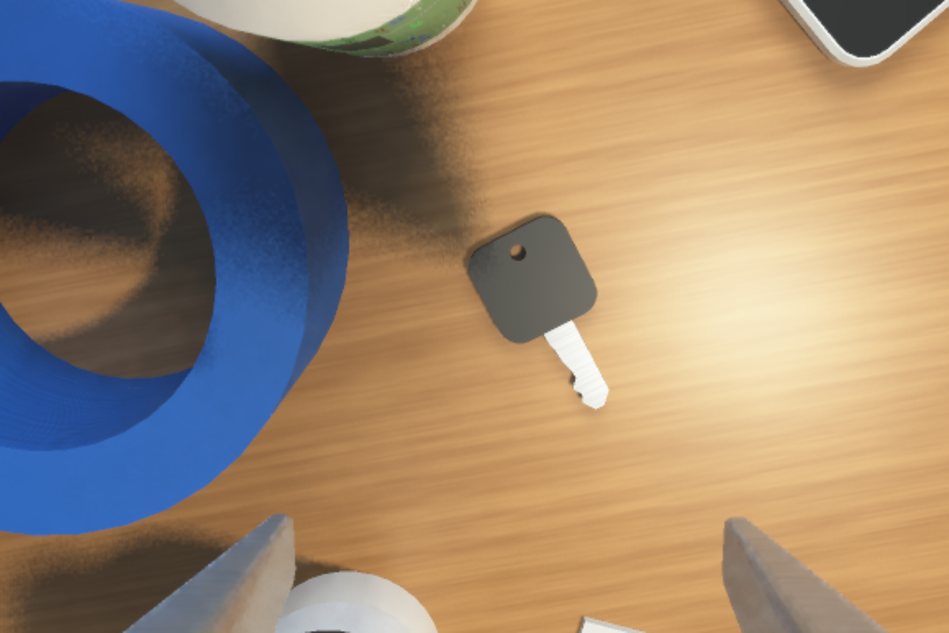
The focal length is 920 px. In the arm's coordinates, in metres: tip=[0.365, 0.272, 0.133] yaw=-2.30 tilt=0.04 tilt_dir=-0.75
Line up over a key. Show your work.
Key: pixel (541, 296)
Going straight down, the gripper lands at: (508, 344)
Error right in the image ≈ 0.009 m
Error up in the image ≈ 0.014 m
Image right, in the arm's axes = (cos(yaw), sin(yaw)) = (cos(-2.30), sin(-2.30)) = (-0.666, -0.746)
Image up, in the arm's axes = (-sin(yaw), cos(yaw)) = (0.746, -0.666)
Move = error right × image right + error up × image up = 0.009 × (-0.666, -0.746) + 0.014 × (0.746, -0.666) = (0.004, -0.016) m
New position = tip + move = (0.365, 0.272) + (0.004, -0.016) = (0.369, 0.256) m
Length of the move = √(0.004² + (-0.016)²) = 0.016 m
Already lined up (within 0.02 m)? 0.016 < 0.02, so yes
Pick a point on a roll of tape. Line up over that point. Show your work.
Roll of tape: pixel (43, 410)
Going straight down, the gripper lands at: (508, 344)
Error right in the image ≈ -0.106 m
Error up in the image ≈ -0.007 m
Image right, in the arm's axes = (cos(yaw), sin(yaw)) = (cos(-2.30), sin(-2.30)) = (-0.666, -0.746)
Image up, in the arm's axes = (-sin(yaw), cos(yaw)) = (0.746, -0.666)
Move = error right × image right + error up × image up = -0.106 × (-0.666, -0.746) + (-0.007) × (0.746, -0.666) = (0.065, 0.084) m
New position = tip + move = (0.365, 0.272) + (0.065, 0.084) = (0.430, 0.356) m
Length of the move = √(0.065² + 0.084²) = 0.106 m
Already lined up (within 0.02 m)? 0.106 ≥ 0.02, so no
